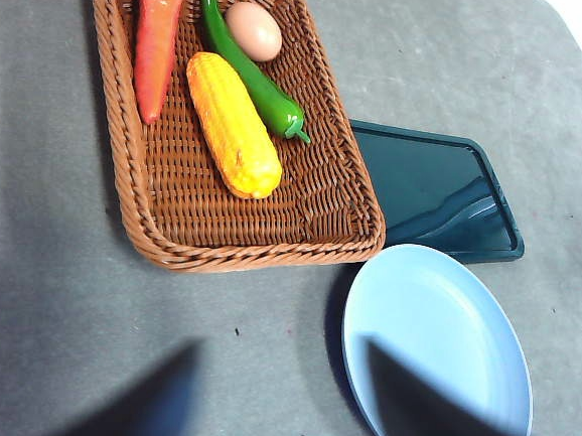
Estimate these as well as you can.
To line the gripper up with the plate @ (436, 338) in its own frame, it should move 13.9 cm right and 16.2 cm down.
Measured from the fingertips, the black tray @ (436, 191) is 43.0 cm away.
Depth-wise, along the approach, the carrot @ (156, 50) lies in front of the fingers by 27.0 cm.
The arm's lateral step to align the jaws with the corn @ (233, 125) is 3.7 cm left.
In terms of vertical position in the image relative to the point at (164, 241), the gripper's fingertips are further down.
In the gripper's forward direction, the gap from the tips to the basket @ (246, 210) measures 24.5 cm.
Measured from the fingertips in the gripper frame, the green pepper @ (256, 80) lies 2.4 cm left, 6.0 cm up and 31.1 cm forward.
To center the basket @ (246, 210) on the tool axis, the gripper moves 3.0 cm left and 3.7 cm down.
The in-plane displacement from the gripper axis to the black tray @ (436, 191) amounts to 17.0 cm right and 6.0 cm down.
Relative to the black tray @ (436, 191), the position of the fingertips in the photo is lower.
